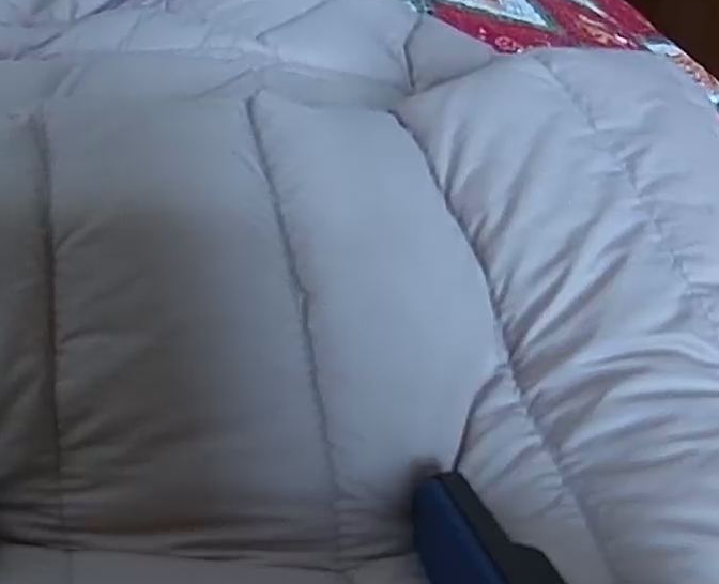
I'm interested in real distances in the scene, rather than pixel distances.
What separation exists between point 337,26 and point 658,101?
11.7 centimetres

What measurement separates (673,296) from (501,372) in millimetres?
42

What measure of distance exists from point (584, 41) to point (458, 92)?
28.1cm

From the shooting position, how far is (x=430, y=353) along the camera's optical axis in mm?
121

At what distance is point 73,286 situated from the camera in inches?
4.21

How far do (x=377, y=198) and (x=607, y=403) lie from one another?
6.2 centimetres

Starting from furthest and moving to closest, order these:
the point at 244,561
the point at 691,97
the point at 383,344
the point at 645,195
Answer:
1. the point at 691,97
2. the point at 645,195
3. the point at 383,344
4. the point at 244,561

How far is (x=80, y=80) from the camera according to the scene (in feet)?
0.556

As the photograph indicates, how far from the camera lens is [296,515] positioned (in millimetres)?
100

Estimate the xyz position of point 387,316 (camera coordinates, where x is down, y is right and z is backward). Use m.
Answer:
(0.004, 0.005, -0.122)

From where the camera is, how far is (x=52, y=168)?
0.121 metres

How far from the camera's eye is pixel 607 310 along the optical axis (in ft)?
0.408

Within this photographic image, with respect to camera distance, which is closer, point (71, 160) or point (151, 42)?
point (71, 160)

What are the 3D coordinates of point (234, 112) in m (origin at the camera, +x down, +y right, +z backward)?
(-0.042, -0.028, -0.149)

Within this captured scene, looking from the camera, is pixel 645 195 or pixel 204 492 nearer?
pixel 204 492

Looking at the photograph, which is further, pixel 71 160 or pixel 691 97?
pixel 691 97

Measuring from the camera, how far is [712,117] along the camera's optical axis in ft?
0.572

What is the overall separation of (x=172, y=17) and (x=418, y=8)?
0.171 meters

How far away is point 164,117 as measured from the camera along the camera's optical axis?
142 millimetres

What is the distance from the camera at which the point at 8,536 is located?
8.6 cm

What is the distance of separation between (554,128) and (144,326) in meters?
0.106

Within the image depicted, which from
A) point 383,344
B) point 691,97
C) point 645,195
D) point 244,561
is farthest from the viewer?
point 691,97

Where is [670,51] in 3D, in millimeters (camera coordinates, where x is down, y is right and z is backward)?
(-187, 262, -464)
